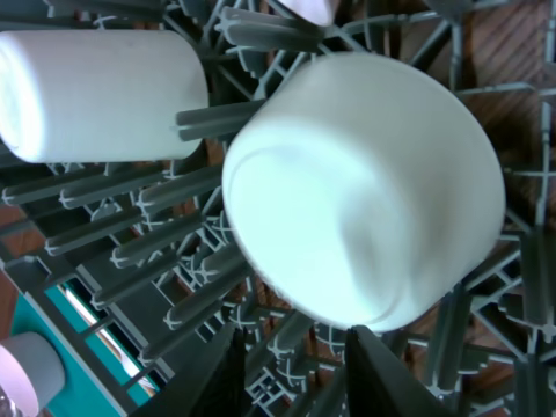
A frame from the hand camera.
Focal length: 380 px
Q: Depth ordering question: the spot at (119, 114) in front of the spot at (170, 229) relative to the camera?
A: Yes
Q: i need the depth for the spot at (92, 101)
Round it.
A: Around 17 cm
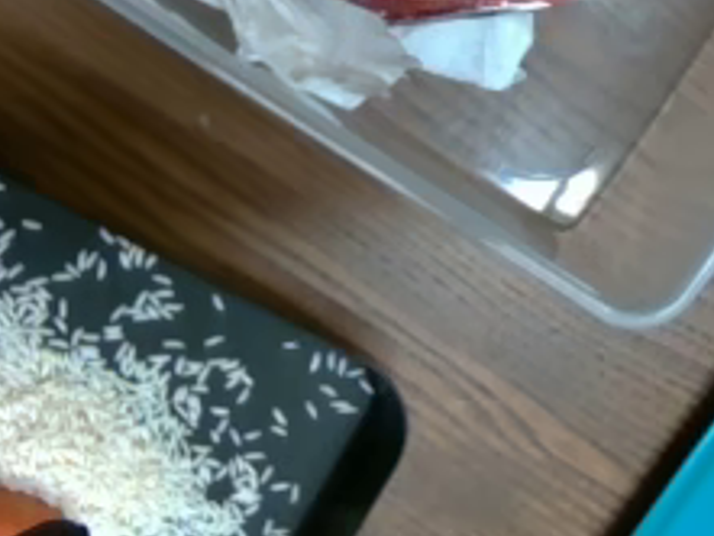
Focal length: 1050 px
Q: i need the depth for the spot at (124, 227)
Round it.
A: Around 37 cm
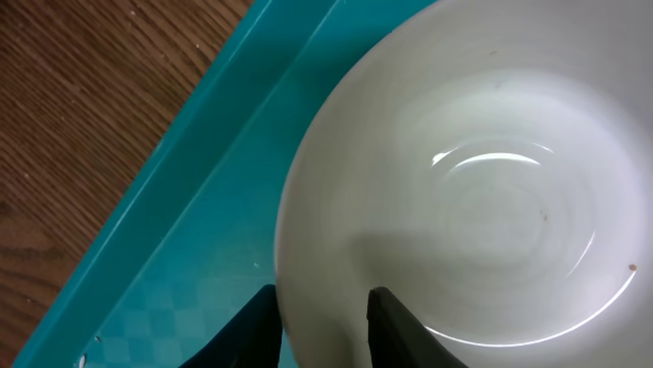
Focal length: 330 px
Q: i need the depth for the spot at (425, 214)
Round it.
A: Around 11 cm
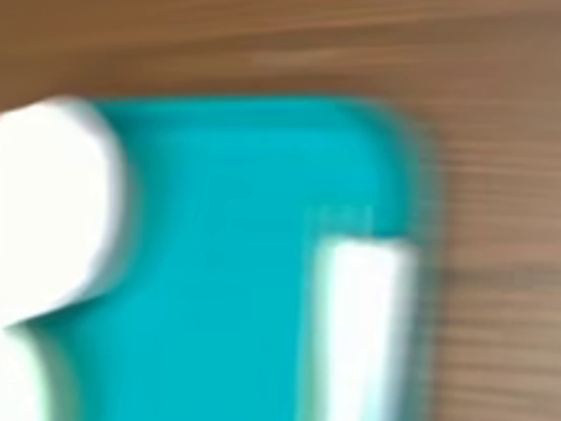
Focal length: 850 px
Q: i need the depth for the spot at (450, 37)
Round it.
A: Around 39 cm
